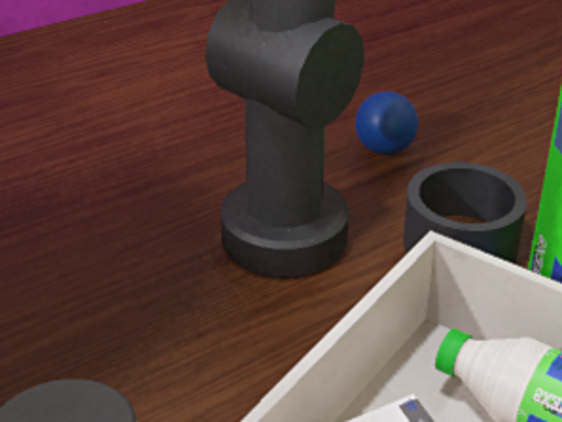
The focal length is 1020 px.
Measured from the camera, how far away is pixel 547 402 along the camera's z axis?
60.4 centimetres

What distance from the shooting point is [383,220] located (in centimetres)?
84.0

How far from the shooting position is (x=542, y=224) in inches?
29.56

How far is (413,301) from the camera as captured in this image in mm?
701

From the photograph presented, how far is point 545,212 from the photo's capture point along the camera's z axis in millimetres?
742

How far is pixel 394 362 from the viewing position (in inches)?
27.55

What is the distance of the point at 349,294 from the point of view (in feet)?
2.506

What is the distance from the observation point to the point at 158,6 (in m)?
1.170
